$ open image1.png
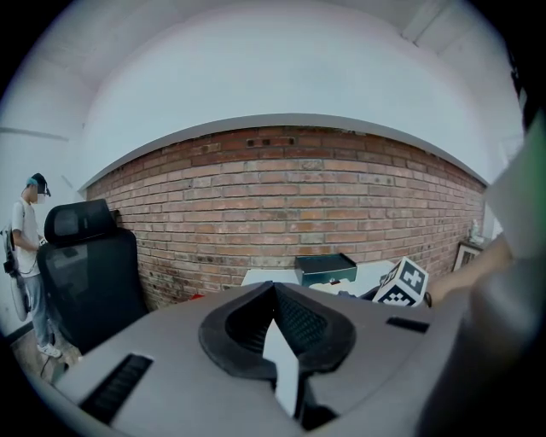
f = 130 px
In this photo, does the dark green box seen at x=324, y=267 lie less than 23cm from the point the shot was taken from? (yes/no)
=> No
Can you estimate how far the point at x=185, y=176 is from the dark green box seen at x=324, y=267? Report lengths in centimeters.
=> 82.9
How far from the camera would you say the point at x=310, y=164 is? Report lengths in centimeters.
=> 56.6
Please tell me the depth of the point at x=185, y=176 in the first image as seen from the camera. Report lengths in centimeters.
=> 61.0
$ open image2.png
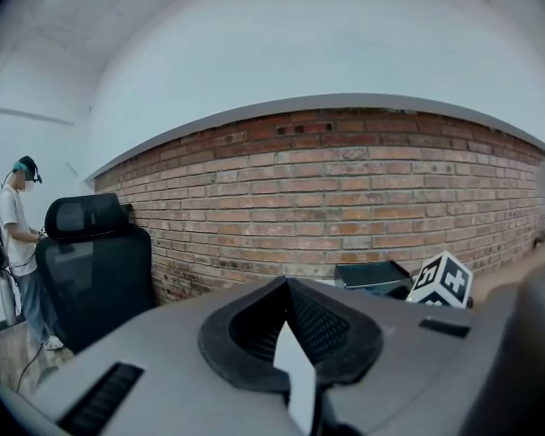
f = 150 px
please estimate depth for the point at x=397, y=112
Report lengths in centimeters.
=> 41.1
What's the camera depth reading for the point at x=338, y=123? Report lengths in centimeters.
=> 49.7
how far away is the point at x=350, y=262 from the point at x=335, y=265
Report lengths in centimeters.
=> 6.3
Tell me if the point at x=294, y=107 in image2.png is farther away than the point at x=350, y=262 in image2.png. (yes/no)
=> No
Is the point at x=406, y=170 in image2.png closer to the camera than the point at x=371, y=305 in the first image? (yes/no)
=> No
